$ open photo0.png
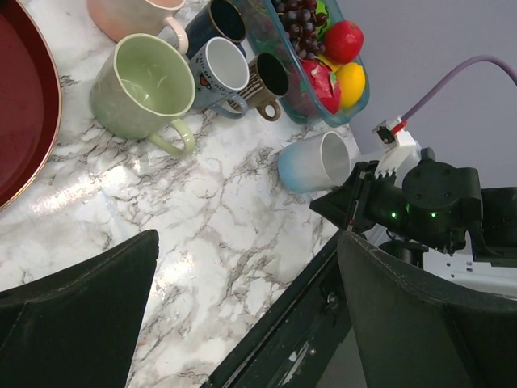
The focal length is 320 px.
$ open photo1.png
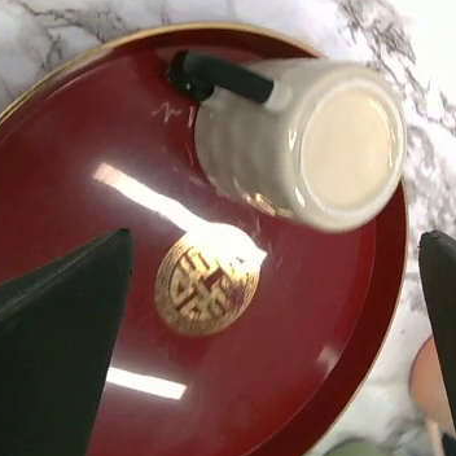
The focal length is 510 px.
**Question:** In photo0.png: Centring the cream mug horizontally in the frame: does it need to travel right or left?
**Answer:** right

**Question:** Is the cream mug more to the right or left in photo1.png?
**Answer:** right

